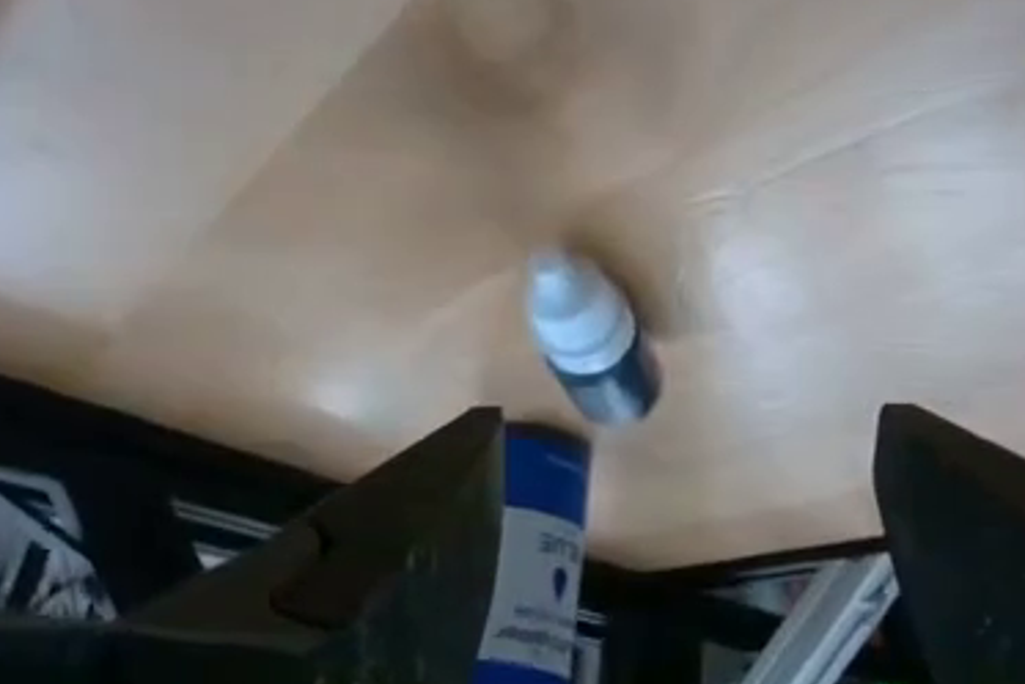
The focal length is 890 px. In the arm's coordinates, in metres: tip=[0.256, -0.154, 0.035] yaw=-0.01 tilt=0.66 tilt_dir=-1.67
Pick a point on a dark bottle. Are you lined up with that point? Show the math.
Dark bottle: pixel (586, 347)
Where the gripper would land, going straight down: (674, 159)
Error right in the picture ≈ -0.013 m
Error up in the picture ≈ -0.035 m
Picture right, in the arm's axes = (cos(yaw), sin(yaw)) = (cos(-0.01), sin(-0.01)) = (1.000, -0.010)
Picture up, in the arm's axes = (-sin(yaw), cos(yaw)) = (0.010, 1.000)
Move = error right · picture right + error up · picture up = -0.013 · (1.000, -0.010) + (-0.035) · (0.010, 1.000) = (-0.013, -0.035) m
Goal = tip + move = (0.256, -0.154) + (-0.013, -0.035) = (0.243, -0.189) m
Length of the move = √((-0.013)² + (-0.035)²) = 0.037 m
Lined up (within 0.02 m)? 0.037 ≥ 0.02, so no
